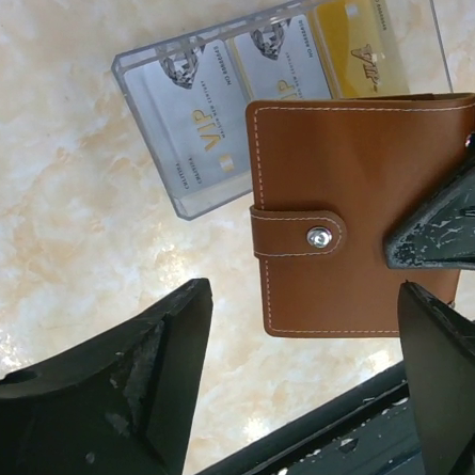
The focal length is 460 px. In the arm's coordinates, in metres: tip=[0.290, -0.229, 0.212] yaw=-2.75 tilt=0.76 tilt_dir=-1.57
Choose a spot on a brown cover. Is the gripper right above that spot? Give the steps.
Brown cover: at (354, 157)
Spot straight below the gripper: (265, 264)
Error right in the picture ≈ 0.027 m
Error up in the picture ≈ 0.044 m
Picture right, in the arm's axes = (cos(yaw), sin(yaw)) = (cos(-2.75), sin(-2.75)) = (-0.924, -0.382)
Picture up, in the arm's axes = (-sin(yaw), cos(yaw)) = (0.382, -0.924)
Move = error right × picture right + error up × picture up = 0.027 × (-0.924, -0.382) + 0.044 × (0.382, -0.924) = (-0.008, -0.051) m
Target = tip + move = (0.290, -0.229) + (-0.008, -0.051) = (0.282, -0.280) m
Distance to move = √((-0.008)² + (-0.051)²) = 0.052 m
Lined up (within 0.02 m)? 0.052 ≥ 0.02, so no
